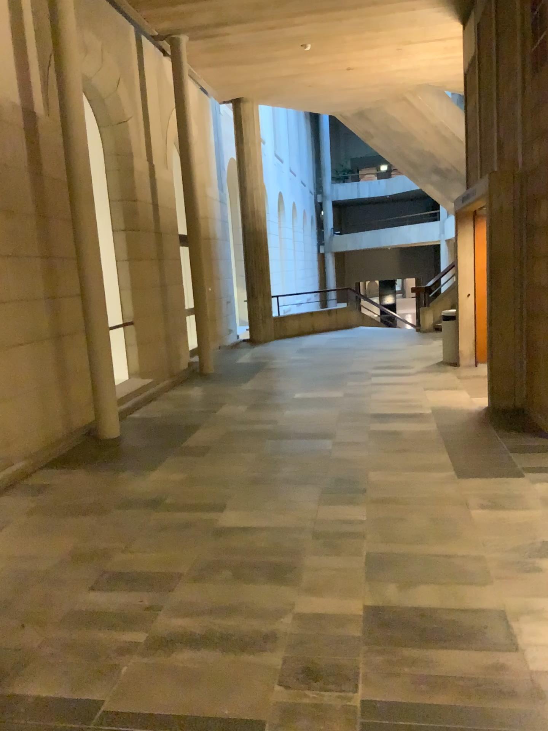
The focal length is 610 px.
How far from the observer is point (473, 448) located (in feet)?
15.4

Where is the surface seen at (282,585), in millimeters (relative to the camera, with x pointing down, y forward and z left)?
(1087, 2906, -47)

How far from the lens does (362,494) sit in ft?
13.0

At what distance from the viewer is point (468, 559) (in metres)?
3.03

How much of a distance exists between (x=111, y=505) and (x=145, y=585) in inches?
47.0

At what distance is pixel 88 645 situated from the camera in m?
2.54

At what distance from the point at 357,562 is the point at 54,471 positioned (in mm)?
2867

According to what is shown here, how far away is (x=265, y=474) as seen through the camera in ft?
14.7

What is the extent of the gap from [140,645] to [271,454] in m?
2.51

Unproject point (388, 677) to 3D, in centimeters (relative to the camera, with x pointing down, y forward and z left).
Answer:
(117, 222, -42)

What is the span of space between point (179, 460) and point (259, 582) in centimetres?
214

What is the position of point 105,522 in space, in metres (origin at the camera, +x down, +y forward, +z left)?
(1.03, 3.81, 1.05)

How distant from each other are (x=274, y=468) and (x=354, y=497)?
2.77 ft

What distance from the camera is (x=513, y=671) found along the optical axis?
2.21 meters

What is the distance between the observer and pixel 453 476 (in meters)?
4.15

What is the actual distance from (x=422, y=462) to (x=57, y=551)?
8.40ft

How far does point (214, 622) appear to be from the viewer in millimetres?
2643

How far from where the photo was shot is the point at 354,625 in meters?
2.55
